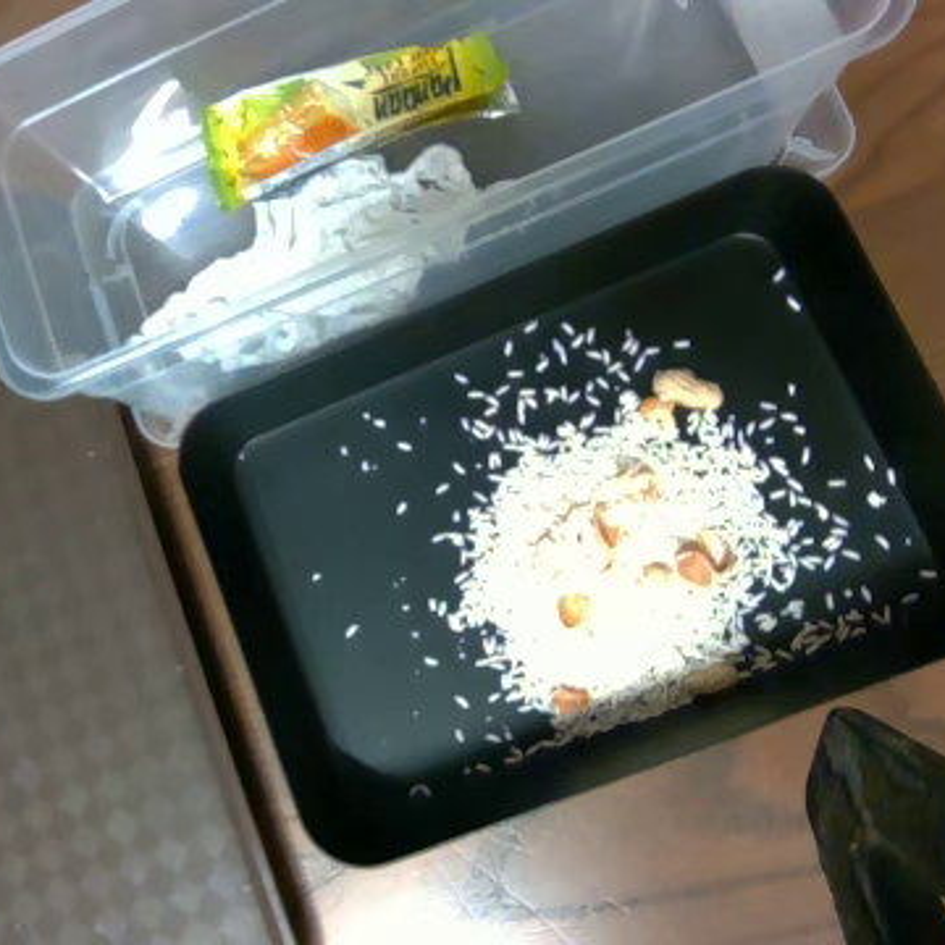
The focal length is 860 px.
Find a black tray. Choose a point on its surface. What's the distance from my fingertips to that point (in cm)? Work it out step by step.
Where the fingertips would meet: at (376, 781), depth ≈ 9.5 cm
Black tray: at (733, 274), depth ≈ 35.4 cm
Forward = object depth - fingertip depth = 35.4 - 9.5 = 25.9 cm
Right of the fingertips ≈ 14.9 cm
Down from the fingertips ≈ -11.6 cm
Distance = √(forward² + right² + down²) = √(25.9² + 14.9² + (-11.6)²) = 32.1 cm
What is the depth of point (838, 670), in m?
0.323
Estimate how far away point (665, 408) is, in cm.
34.9
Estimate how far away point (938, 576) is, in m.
0.324
